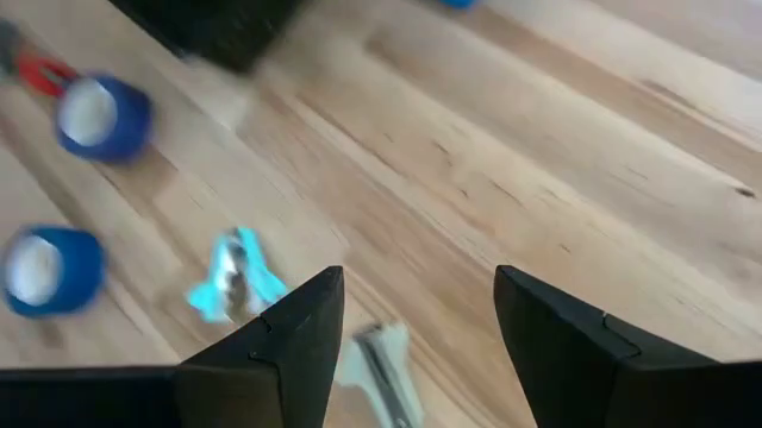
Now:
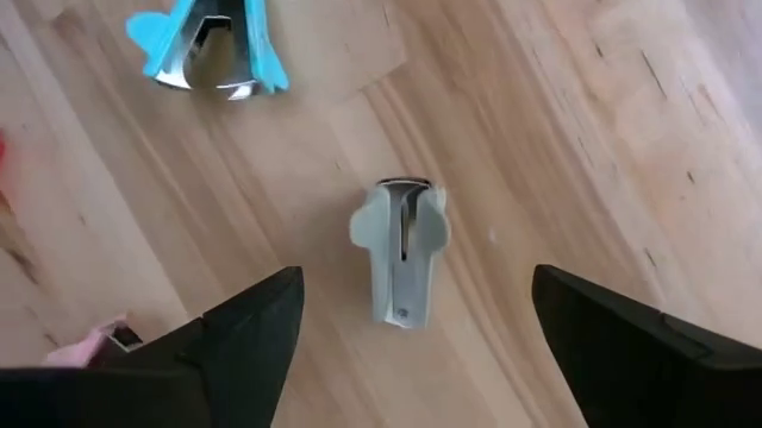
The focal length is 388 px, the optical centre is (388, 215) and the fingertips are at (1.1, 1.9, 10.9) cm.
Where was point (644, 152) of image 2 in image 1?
[523, 245]
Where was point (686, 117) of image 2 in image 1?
[540, 211]
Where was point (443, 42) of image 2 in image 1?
[370, 229]
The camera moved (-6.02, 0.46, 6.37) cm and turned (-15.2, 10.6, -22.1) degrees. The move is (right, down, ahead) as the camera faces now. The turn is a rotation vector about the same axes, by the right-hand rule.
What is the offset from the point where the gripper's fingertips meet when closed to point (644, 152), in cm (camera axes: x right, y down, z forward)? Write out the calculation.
In image 1: (523, 245)
Lens distortion: small
With the camera's turn undone = (523, 245) rotated by (15.2, -10.6, 22.1) degrees = (447, 178)
Shift in x = 447 - 644 = -197 px
Pixels from centre = 447 - 388 = 59 px
Depth = (focal length * move right - pixels from centre * move ahead) / shift = (388 * (-6.02) - 59 * 6.37) / (-197) = (-2335.76 - 375.83) / (-197) = -2711.59 / (-197) = 13.8 cm
Right of the camera = (x - centre x) * depth / focal length = (644 - 388) * 13.8 / 388 = 9.1 cm
Down from the camera = (y - centre y) * depth / focal length = (152 - 215) * 13.8 / 388 = -2.2 cm
Offset = (right, down, depth) - fingertips = (9.1, -2.2, 13.8) - (1.1, 1.9, 10.9) = (8.0, -4.1, 2.9) cm
Between the fingers? no
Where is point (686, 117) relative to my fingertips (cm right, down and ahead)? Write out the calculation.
In image 1: (540, 211)
Lens distortion: small
With the camera's turn undone = (540, 211) rotated by (15.2, -10.6, 22.1) degrees = (475, 154)
Shift in x = 475 - 686 = -211 px
Pixels from centre = 475 - 388 = 87 px
Depth = (focal length * move right - pixels from centre * move ahead) / shift = (388 * (-6.02) - 87 * 6.37) / (-211) = (-2335.76 - 554.19) / (-211) = -2889.95 / (-211) = 13.7 cm
Right of the camera ~ 10.7 cm
Down from the camera ~ -3.5 cm
Offset = (right, down, depth) - fingertips = (10.7, -3.5, 13.7) - (1.1, 1.9, 10.9) = (9.6, -5.4, 2.8) cm
Between the fingers? no
